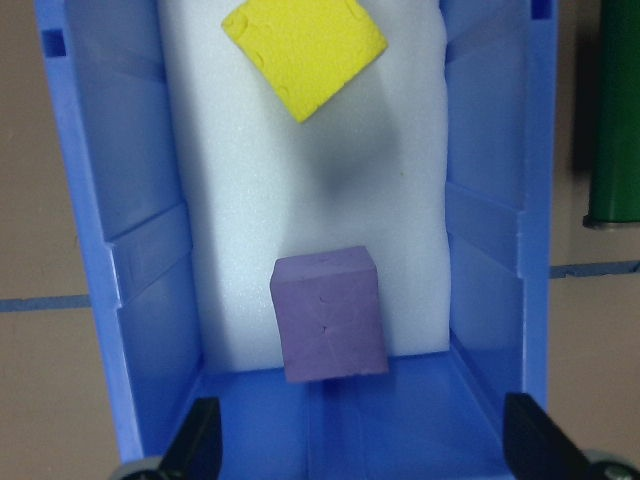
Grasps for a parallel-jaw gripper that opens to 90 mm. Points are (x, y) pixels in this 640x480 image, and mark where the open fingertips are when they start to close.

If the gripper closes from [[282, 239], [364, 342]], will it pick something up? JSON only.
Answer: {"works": false, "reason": "finger_hits_object"}

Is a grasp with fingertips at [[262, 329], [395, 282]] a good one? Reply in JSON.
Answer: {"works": true}

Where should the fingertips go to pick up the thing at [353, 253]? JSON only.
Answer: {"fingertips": [[264, 317], [393, 299]]}

